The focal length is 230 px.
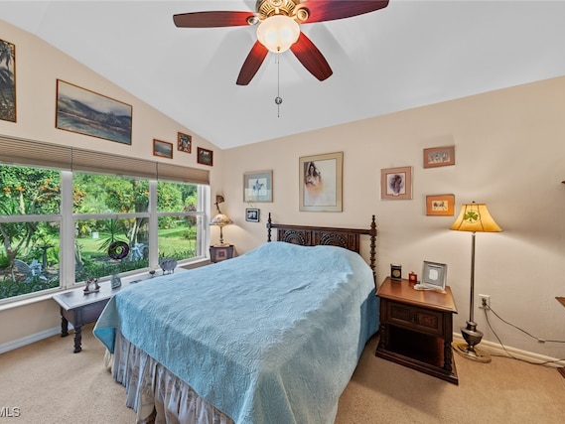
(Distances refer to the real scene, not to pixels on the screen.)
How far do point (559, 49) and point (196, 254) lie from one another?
469 cm

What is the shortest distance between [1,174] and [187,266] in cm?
235

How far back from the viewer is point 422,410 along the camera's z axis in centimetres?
168

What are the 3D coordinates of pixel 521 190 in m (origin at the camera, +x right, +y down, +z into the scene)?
(2.13, -0.20, 2.25)

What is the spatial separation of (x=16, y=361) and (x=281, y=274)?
2506 millimetres

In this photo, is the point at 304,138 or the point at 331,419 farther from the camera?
the point at 304,138

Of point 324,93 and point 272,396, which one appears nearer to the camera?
point 272,396

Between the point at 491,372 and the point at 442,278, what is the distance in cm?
79

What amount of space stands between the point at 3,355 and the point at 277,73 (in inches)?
150

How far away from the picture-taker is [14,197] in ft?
7.28

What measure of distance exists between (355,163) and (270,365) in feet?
8.27

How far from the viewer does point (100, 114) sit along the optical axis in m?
2.68

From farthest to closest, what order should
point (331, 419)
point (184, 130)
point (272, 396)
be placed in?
point (184, 130) > point (331, 419) > point (272, 396)

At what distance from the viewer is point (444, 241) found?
254cm

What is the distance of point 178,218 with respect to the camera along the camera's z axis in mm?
3732

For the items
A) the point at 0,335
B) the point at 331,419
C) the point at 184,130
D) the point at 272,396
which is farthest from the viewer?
the point at 184,130

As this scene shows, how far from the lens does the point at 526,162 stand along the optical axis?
2227 millimetres

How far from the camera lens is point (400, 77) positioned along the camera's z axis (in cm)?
233

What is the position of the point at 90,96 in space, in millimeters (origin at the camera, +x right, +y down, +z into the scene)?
(-2242, -1340, 2596)

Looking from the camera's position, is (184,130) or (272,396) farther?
(184,130)

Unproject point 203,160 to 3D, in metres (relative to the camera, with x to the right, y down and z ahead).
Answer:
(-1.36, -0.87, 3.89)

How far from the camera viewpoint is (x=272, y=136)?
11.8 ft

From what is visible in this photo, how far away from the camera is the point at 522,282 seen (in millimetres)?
2258
